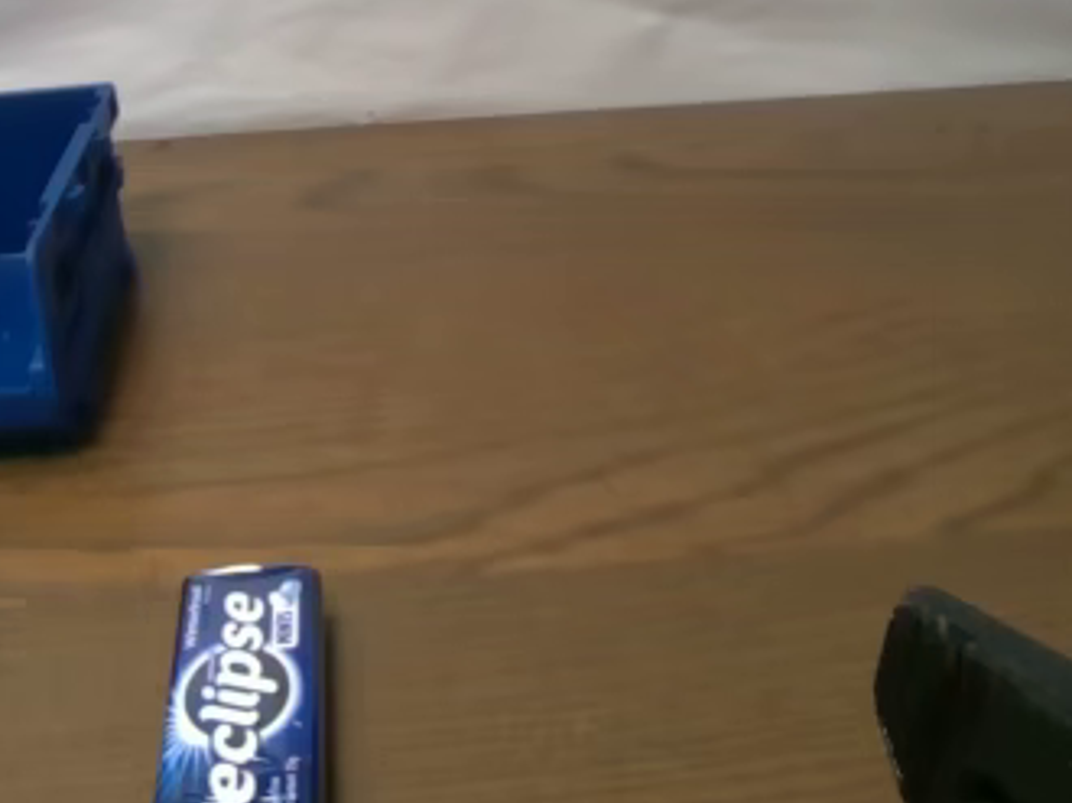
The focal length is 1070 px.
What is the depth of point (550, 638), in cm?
30.4
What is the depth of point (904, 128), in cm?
59.3
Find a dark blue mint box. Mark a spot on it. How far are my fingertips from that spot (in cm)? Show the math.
Where the fingertips would meet: at (386, 588), depth ≈ 9.9 cm
Dark blue mint box: at (242, 755), depth ≈ 24.9 cm
Ahead = object depth - fingertip depth = 24.9 - 9.9 = 15.0 cm
Right of the fingertips ≈ -3.3 cm
Down from the fingertips ≈ 8.6 cm
Distance = √(ahead² + right² + down²) = √(15.0² + (-3.3)² + 8.6²) = 17.6 cm
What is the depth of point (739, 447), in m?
0.37
